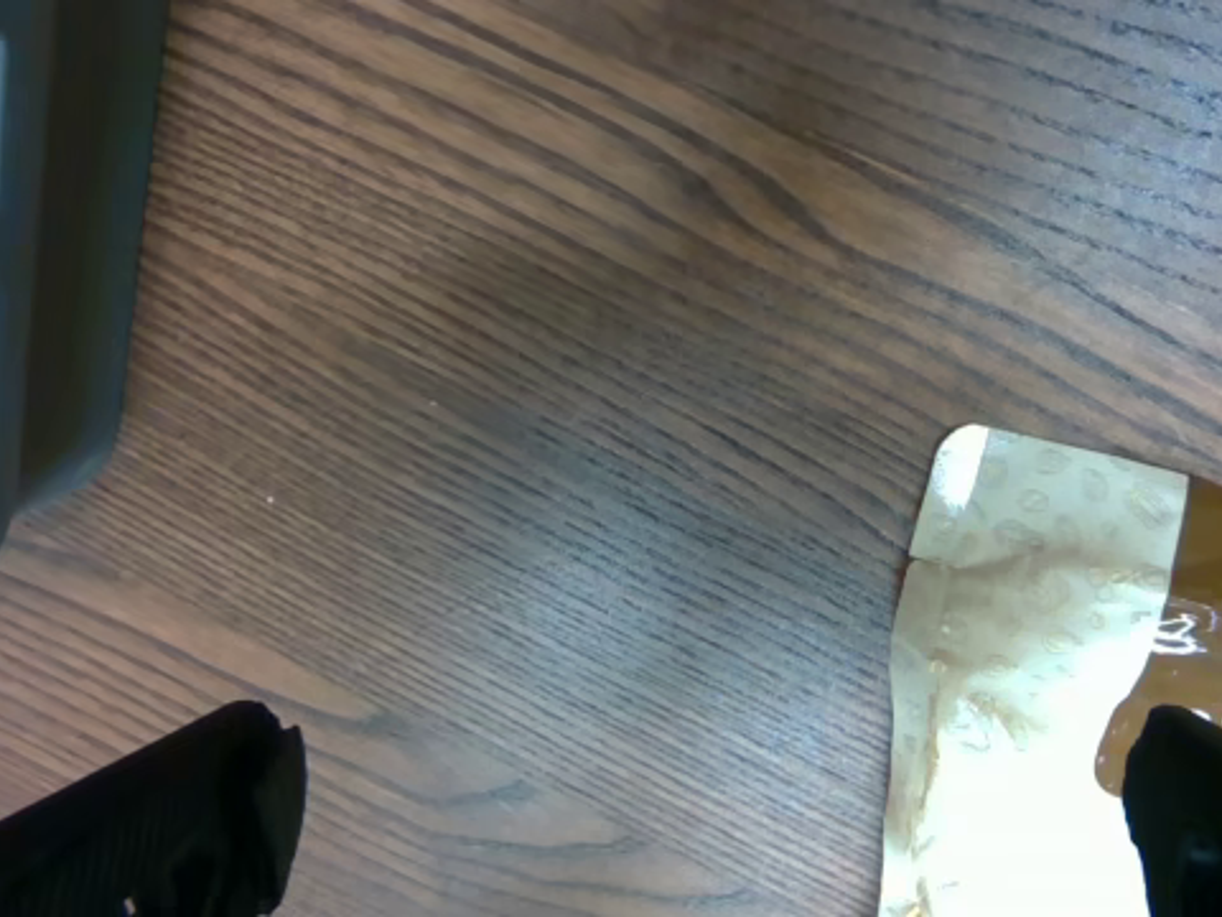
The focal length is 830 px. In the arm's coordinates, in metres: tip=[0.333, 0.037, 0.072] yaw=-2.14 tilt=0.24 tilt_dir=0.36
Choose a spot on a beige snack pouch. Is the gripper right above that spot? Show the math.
Beige snack pouch: pixel (1121, 589)
Where the gripper would land: (757, 503)
Gap right in the picture: about 0.071 m
Gap up in the picture: about -0.010 m
Picture right, in the arm's axes = (cos(yaw), sin(yaw)) = (cos(-2.14), sin(-2.14)) = (-0.539, -0.842)
Picture up, in the arm's axes = (-sin(yaw), cos(yaw)) = (0.842, -0.539)
Move = gap right * picture right + gap up * picture up = 0.071 * (-0.539, -0.842) + (-0.010) * (0.842, -0.539) = (-0.047, -0.054) m
New position = tip + move = (0.333, 0.037) + (-0.047, -0.054) = (0.286, -0.017) m
Distance to move = sqrt((-0.047)^2 + (-0.054)^2) = 0.072 m
Lined up (within 0.02 m)? 0.072 >= 0.02, so no
